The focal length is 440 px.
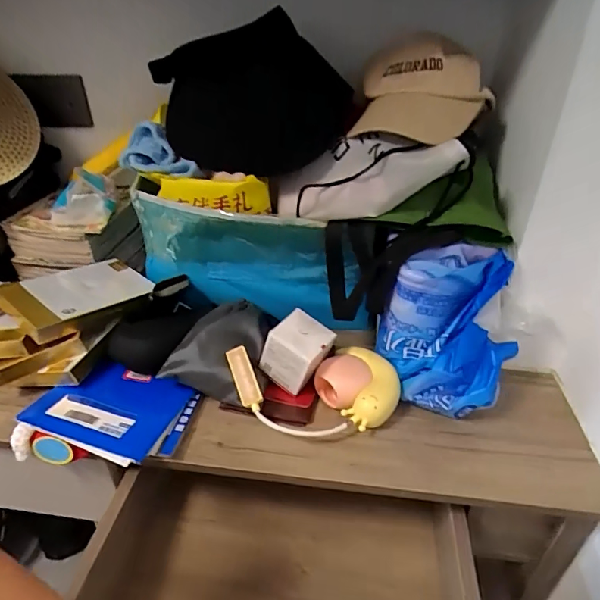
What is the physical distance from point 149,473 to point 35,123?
635 millimetres

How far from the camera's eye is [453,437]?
0.534 metres

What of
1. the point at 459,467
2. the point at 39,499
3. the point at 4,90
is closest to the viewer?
the point at 459,467

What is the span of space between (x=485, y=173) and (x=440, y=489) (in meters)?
0.390

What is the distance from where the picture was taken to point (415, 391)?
0.556 m

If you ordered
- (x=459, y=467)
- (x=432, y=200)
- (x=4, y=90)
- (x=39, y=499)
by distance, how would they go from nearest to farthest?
(x=459, y=467), (x=432, y=200), (x=39, y=499), (x=4, y=90)

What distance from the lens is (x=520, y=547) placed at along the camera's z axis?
0.559 metres

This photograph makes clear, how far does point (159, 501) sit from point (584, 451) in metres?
0.550

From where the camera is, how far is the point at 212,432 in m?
0.548

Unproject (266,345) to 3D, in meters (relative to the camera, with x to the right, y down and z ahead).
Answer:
(-0.043, 0.058, 0.557)

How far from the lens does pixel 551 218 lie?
525mm

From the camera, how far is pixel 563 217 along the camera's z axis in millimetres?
527

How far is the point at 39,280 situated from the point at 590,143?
785mm

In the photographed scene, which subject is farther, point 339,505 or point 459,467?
point 339,505

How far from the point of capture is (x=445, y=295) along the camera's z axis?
1.673 feet

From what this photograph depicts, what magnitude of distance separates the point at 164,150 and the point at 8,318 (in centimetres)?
31.8

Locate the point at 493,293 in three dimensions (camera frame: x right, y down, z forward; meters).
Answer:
(0.232, -0.008, 0.527)

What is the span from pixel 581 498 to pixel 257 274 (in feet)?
1.563

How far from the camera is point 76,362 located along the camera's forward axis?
577 mm

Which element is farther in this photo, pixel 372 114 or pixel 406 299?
pixel 372 114

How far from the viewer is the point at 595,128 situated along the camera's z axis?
0.461m

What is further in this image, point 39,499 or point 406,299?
point 39,499

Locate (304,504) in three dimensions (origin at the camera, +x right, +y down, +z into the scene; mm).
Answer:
(7, 298, 641)
